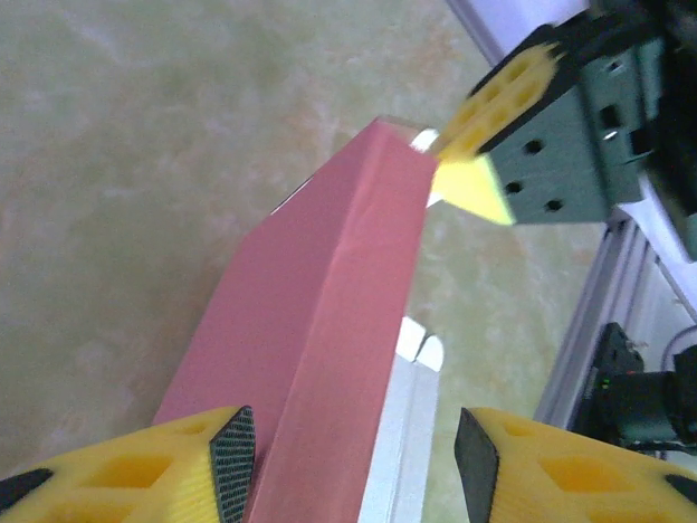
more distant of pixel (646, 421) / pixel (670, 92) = Pixel (646, 421)
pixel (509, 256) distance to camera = 43.4 cm
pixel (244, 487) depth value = 8.7 cm
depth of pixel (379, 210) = 13.7 cm
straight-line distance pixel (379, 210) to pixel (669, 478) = 9.6 cm
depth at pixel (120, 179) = 24.5 cm
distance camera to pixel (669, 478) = 6.1 cm
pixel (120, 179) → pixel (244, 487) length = 21.1 cm
